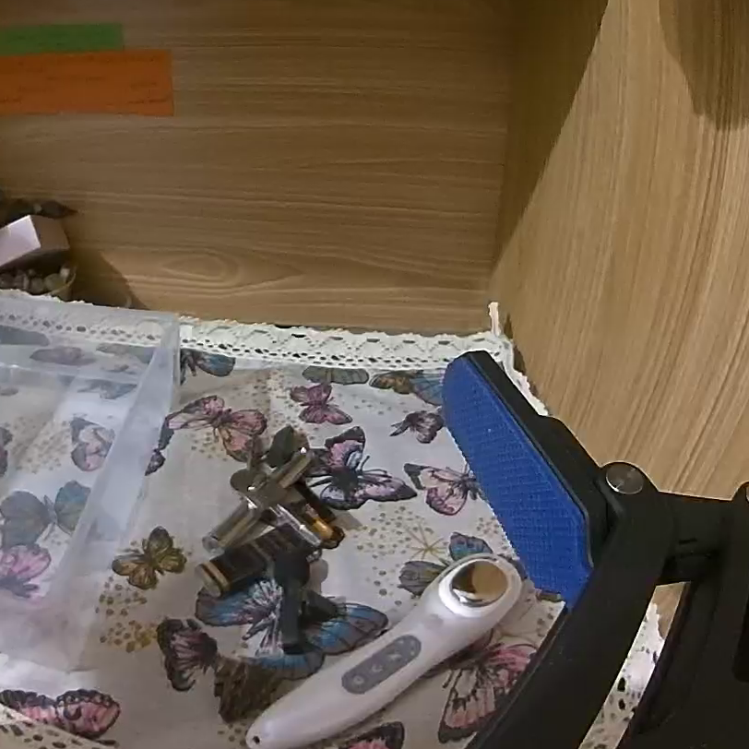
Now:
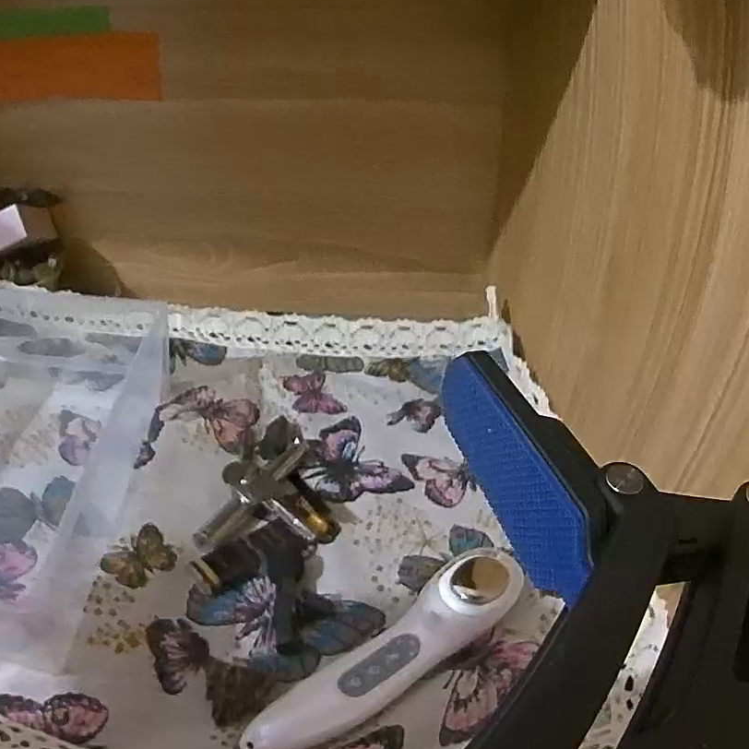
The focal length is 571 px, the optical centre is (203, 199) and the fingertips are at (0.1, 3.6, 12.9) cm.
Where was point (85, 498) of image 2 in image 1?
[98, 503]
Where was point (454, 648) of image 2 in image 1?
[454, 649]
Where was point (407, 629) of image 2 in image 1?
[408, 630]
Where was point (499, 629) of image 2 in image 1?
[497, 631]
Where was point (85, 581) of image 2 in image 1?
[97, 583]
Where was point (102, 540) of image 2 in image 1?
[114, 543]
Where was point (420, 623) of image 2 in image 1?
[421, 624]
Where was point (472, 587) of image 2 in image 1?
[472, 590]
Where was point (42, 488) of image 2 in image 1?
[55, 492]
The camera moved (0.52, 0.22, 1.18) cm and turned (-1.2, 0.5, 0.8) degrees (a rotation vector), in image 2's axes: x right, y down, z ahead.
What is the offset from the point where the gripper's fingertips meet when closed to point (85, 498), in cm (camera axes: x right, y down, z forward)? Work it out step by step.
Same point in image 1: (98, 503)
Lens distortion: too large to triangulate
Depth by eye ≈ 23.4 cm
Right of the camera ≈ -5.5 cm
Down from the camera ≈ 13.8 cm
From the fingertips = (right, down, depth) - fingertips = (-5.5, 13.8, 23.4) - (0.1, 3.6, 12.9) = (-5.6, 10.2, 10.5) cm
Between the fingers? no
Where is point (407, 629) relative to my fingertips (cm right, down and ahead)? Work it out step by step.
Same point in image 1: (408, 630)
Lens distortion: too large to triangulate
Depth by eye ≈ 18.9 cm
Right of the camera ≈ 9.1 cm
Down from the camera ≈ 19.2 cm
From the fingertips = (right, down, depth) - fingertips = (9.1, 19.2, 18.9) - (0.1, 3.6, 12.9) = (9.0, 15.6, 6.0) cm
Between the fingers? no
